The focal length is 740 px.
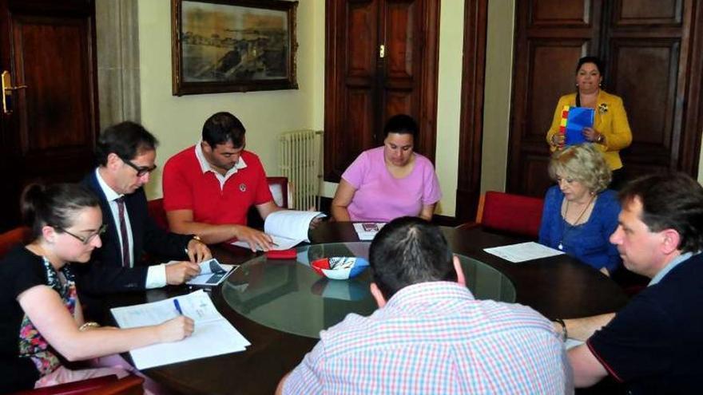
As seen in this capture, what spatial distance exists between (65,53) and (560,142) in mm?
3134

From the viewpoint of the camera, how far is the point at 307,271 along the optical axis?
8.73ft

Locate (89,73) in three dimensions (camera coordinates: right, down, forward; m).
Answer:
(-1.69, -0.81, 4.82)

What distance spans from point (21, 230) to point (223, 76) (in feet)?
10.8

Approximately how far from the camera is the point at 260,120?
5.95 metres

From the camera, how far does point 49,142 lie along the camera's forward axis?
15.2 ft

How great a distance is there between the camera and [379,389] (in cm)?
136

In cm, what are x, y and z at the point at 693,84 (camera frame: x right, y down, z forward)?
(232, -77, 506)

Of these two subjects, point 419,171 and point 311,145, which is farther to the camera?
point 311,145

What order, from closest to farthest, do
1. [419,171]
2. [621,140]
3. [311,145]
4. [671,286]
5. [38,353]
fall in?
[671,286]
[38,353]
[419,171]
[621,140]
[311,145]

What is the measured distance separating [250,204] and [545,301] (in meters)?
1.65

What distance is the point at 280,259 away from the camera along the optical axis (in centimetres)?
280

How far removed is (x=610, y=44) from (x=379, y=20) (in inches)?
70.0

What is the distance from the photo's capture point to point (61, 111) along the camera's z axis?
15.3 ft

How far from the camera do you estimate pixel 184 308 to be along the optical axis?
87.8 inches

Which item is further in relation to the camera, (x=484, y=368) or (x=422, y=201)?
(x=422, y=201)

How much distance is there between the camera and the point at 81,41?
474cm

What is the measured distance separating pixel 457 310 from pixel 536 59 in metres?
4.63

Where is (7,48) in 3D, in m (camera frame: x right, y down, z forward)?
(-1.98, -0.86, 4.28)

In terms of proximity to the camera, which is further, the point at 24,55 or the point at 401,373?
the point at 24,55

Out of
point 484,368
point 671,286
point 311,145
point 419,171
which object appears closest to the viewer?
point 484,368

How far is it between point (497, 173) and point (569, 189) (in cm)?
285

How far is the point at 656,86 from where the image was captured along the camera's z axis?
5.23 meters
